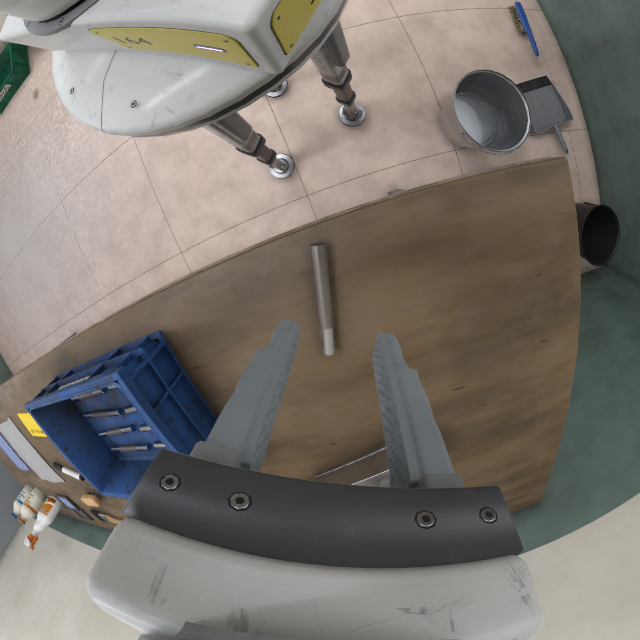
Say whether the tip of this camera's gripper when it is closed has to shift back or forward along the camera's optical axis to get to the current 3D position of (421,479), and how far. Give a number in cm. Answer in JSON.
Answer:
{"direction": "back", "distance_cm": 9.7}

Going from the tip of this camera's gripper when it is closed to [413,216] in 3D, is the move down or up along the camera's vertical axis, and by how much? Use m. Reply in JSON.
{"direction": "up", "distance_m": 0.102}

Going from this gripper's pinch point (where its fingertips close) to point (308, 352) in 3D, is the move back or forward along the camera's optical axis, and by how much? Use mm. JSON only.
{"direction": "forward", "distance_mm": 148}

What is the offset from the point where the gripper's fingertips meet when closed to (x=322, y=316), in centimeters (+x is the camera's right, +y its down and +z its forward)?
(-0.7, -1.5, 11.4)

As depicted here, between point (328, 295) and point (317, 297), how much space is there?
10 millimetres

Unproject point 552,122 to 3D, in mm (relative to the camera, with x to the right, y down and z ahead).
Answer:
(971, -825, 811)

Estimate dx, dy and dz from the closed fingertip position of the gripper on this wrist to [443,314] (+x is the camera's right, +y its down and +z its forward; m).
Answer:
(0.113, -0.017, 0.117)

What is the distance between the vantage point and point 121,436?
0.422 metres

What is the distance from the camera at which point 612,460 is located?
0.413 metres

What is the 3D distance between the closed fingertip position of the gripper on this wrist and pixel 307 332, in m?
0.140

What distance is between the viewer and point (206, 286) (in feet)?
0.958

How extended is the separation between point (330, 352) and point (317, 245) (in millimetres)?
107

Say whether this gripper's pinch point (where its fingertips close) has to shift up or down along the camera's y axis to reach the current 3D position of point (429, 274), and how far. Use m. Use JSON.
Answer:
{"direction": "up", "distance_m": 0.054}

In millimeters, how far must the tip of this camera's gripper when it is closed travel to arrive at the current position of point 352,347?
145

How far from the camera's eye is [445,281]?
0.886 feet

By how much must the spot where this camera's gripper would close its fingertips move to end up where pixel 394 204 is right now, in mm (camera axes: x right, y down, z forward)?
(55, -111, 77)

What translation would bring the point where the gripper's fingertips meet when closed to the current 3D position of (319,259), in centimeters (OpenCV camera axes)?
(-1.0, -6.3, 9.0)

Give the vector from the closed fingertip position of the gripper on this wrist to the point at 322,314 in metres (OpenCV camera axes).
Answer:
(-0.007, -0.016, 0.113)

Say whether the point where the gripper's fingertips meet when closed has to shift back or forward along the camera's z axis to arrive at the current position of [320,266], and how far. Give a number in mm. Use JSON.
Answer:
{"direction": "forward", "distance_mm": 93}

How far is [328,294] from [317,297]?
1.0 cm
